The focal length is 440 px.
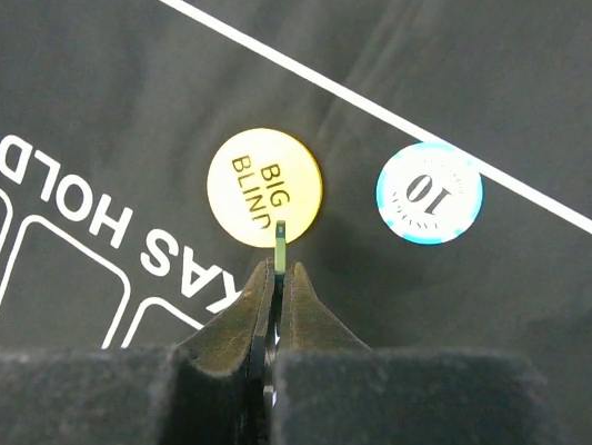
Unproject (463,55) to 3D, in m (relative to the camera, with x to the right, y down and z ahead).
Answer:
(0.062, -0.062, 0.159)

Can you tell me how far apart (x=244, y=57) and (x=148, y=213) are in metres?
0.09

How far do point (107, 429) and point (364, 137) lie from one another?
157mm

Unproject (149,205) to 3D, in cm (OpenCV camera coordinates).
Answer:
(-6.9, -0.8, 20.6)

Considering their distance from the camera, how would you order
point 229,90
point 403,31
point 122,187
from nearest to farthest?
point 403,31 → point 229,90 → point 122,187

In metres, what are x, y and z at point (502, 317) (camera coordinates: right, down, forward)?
(0.082, 0.038, 0.172)

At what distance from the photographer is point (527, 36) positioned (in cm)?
15.2

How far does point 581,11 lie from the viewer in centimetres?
14.6

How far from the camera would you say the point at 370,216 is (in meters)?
0.18

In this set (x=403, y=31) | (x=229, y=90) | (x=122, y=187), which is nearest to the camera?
(x=403, y=31)

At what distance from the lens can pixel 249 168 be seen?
18.6cm

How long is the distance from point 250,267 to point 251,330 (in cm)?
10.9

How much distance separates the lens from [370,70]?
16.9 cm

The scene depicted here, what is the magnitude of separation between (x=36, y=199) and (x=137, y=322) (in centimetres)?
8.2

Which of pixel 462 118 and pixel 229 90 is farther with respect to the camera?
pixel 229 90

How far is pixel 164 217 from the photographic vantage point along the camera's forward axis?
20.5 centimetres

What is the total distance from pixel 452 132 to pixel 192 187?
0.11 meters

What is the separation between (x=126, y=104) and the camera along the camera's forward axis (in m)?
0.20

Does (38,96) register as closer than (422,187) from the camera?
No

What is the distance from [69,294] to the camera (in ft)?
0.75

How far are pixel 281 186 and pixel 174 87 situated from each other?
66 millimetres

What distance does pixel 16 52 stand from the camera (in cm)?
21.1

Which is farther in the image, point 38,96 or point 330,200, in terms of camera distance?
point 38,96
